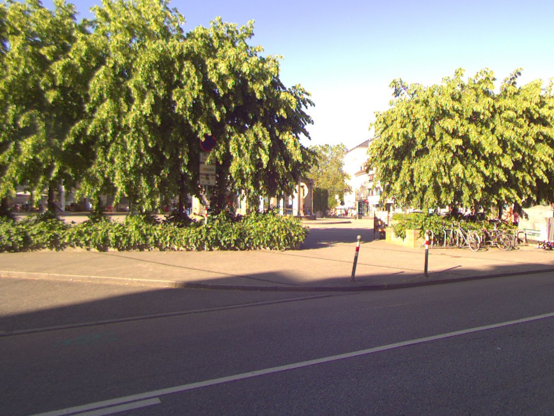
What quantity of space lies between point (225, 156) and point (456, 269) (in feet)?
29.0

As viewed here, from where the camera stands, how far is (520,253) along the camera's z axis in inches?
527

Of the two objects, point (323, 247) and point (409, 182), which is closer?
point (323, 247)

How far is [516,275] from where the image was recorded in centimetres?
971

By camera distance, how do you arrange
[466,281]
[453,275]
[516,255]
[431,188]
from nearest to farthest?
[466,281] < [453,275] < [516,255] < [431,188]

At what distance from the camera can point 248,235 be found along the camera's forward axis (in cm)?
1479

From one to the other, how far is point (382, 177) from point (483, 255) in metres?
5.45

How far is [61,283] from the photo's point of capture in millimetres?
9135

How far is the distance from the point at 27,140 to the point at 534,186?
1936cm

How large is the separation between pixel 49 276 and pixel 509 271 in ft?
35.5

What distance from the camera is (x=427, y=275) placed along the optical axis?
9519 millimetres

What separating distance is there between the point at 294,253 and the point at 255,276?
3.77m

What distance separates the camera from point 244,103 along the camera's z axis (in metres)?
14.4

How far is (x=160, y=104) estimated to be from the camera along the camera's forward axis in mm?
13793

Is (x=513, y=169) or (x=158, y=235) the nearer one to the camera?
(x=158, y=235)

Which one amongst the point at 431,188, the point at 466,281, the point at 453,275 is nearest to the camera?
the point at 466,281

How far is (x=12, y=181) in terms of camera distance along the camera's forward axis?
13.9 m

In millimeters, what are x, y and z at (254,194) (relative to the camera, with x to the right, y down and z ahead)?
(-731, -467, 15291)

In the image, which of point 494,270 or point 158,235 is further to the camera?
point 158,235

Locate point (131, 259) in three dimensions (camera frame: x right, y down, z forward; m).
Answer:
(-3.73, 1.27, 11.75)

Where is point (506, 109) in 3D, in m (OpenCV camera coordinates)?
(9.07, -3.71, 16.08)

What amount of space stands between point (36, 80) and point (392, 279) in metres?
11.0

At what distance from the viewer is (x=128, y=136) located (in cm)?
1261
